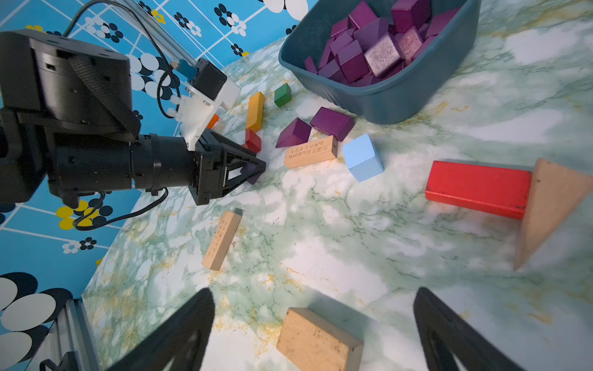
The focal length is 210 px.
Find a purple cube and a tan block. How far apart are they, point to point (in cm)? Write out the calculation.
Purple cube: pixel (332, 122), depth ≈ 26.5 cm
Tan block: pixel (318, 151), depth ≈ 25.7 cm
Difference across the image ≈ 3.9 cm
Depth difference = 26.5 − 25.7 = 0.8 cm
Total distance = √(difference across the image² + depth difference²) = √(3.9² + 0.8²) = 4.0 cm
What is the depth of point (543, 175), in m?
0.126
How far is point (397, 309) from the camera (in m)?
0.159
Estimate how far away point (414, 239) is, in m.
0.174
